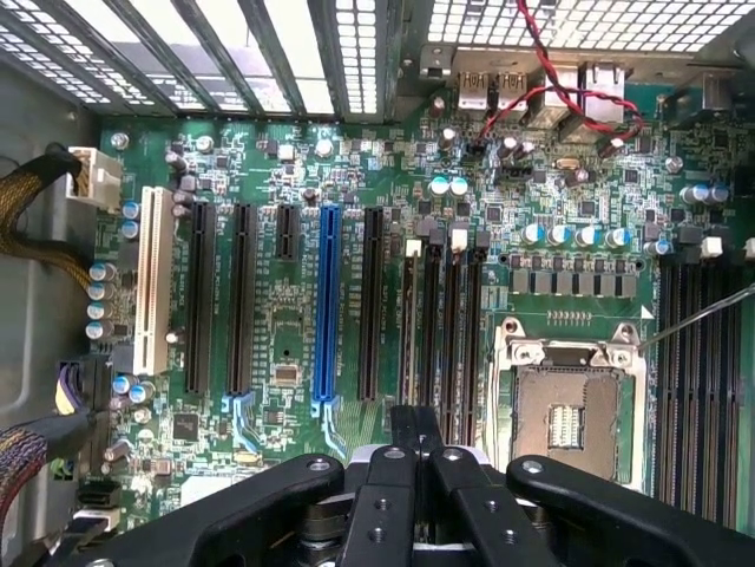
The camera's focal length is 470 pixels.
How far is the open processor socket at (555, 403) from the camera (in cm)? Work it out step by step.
Actual size ≈ 7.6 cm
Opposite edges: (488, 401), (645, 407)
Size in the image = √((645 − 488)² + (407 − 401)²) = 157 px
Depth = focal length × actual size / size in the image = 470 × 7.6 / 157 = 22.8 cm
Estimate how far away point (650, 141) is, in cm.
22.6
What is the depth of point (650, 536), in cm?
8.0
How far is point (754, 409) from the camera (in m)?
0.222
